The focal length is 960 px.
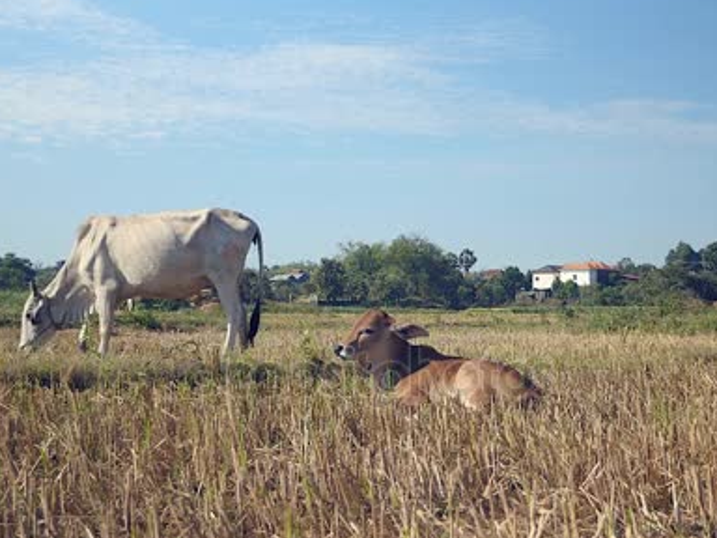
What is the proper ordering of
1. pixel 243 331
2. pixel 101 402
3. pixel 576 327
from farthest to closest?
pixel 576 327 > pixel 243 331 > pixel 101 402

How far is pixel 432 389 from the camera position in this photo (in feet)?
21.4

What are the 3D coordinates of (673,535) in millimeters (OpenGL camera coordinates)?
(1020, -863, -3106)

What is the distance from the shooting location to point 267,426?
5.36 m

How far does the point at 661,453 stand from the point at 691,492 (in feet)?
1.86

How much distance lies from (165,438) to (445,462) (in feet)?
4.75

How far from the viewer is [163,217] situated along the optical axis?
11.4m

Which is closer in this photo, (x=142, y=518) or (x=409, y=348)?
(x=142, y=518)

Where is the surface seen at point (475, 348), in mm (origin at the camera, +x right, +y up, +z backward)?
(1456, -991, -11955)

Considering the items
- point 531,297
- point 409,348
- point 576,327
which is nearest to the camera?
point 409,348

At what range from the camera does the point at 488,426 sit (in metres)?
4.94

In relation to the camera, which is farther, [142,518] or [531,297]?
[531,297]

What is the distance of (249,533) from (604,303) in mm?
52970

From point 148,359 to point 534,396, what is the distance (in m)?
3.64

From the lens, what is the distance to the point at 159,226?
11.3 m

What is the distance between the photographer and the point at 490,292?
3001 inches

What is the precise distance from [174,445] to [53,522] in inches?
50.6

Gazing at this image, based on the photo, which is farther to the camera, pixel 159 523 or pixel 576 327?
pixel 576 327

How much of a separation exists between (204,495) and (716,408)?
3318mm

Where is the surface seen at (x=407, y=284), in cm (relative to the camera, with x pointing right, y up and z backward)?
(333, -107, -6448)

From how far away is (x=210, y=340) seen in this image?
1361 cm

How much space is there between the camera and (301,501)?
3.63m

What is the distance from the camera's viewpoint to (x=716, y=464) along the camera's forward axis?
4010mm
